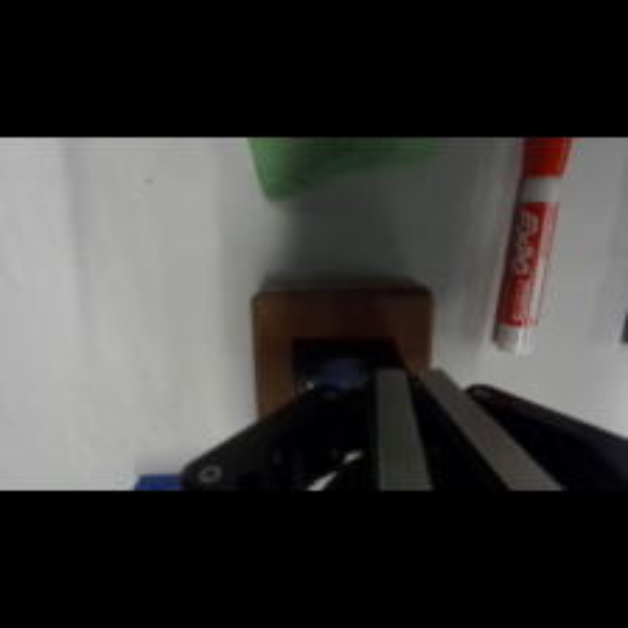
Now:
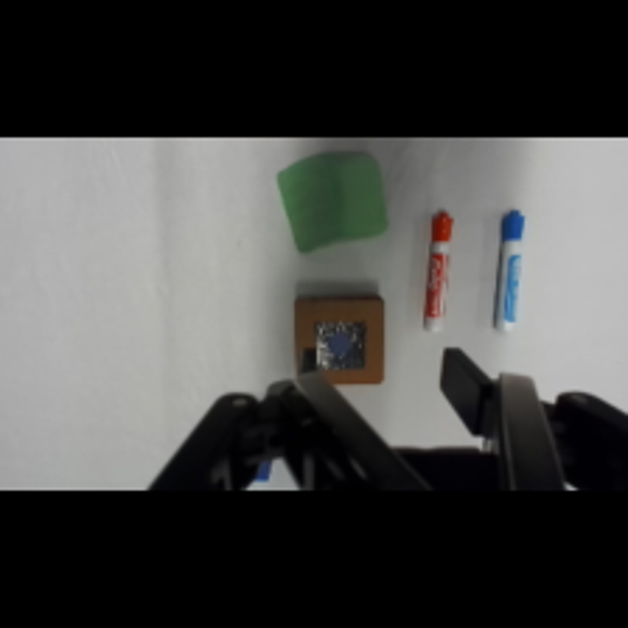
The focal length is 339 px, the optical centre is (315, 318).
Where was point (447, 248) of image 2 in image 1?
[555, 190]
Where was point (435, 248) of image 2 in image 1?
[530, 190]
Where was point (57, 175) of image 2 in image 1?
out of view
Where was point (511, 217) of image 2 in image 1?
out of view
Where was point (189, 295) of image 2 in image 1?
[65, 286]
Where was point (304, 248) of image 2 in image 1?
[275, 189]
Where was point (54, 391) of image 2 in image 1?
out of view
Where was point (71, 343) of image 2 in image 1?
out of view
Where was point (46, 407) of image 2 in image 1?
out of view
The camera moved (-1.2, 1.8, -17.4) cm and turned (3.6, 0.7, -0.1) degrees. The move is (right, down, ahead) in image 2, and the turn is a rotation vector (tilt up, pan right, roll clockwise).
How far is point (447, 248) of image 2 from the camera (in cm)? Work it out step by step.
Match in image 1: (555, 190)
Lens distortion: small
Corrected for the turn = (555, 190) rotated by (-3.6, -0.7, 0.1) degrees = (544, 215)
Shift in x = 544 - 447 = 97 px
Pixels from centre = 544 - 315 = 229 px
Depth = (focal length * move right - pixels from centre * move ahead) / shift = (339 * (-1.2) - 229 * (-17.4)) / 97 = (-406.8 - (-3984.6)) / 97 = 3577.8 / 97 = 36.9 cm
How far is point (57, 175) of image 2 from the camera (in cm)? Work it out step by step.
Match in image 1: out of view, so can't triangulate
Estimated depth ≈ 35.3 cm
